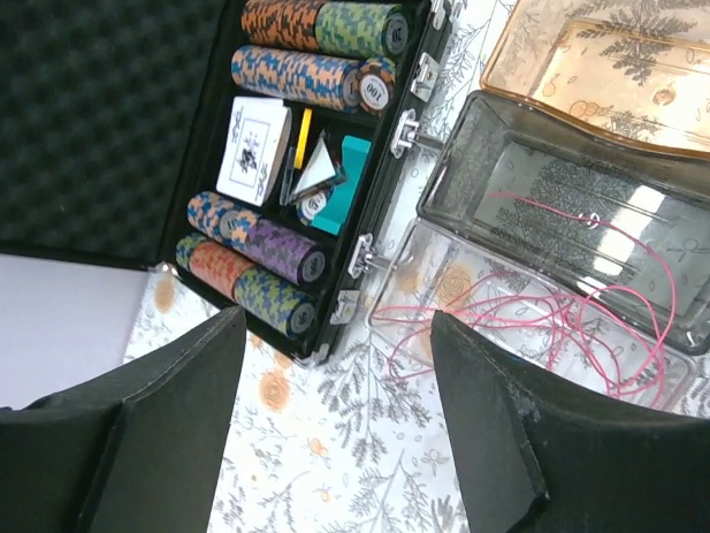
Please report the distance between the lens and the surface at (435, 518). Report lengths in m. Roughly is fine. The surface at (435, 518) sits about 0.33 metres away.
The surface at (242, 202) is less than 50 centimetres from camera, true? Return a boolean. True
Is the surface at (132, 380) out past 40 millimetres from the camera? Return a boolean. True
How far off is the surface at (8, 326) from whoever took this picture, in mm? The depth is 463 millimetres.
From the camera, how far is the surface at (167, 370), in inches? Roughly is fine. About 4 inches from the camera.
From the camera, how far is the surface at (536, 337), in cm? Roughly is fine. It's about 30 centimetres away.
